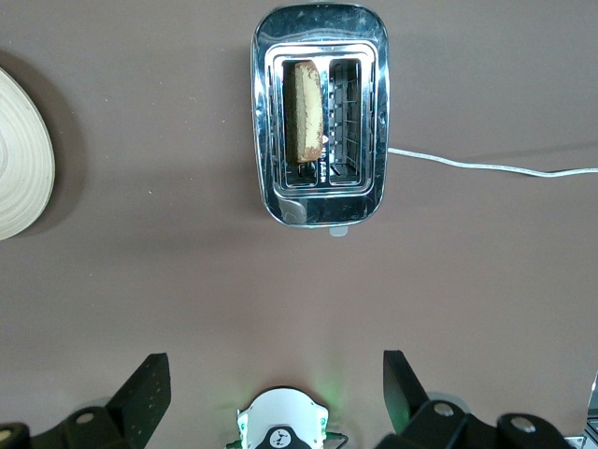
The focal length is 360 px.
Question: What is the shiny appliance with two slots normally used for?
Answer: It is normally used to brown slices of bread with heat.

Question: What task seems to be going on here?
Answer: A robot seems to be loading or unloading a kitchen appliance as part of making toast.

Question: Find the depth of point x=13, y=191. No need to be exact.
Answer: ~22 in

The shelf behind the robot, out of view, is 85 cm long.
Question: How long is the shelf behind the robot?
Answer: The shelf is 85 cm long.

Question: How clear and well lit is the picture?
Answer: The picture is fairly sharp and evenly lit, with soft shadows on the table.

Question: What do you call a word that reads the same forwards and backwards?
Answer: A palindrome

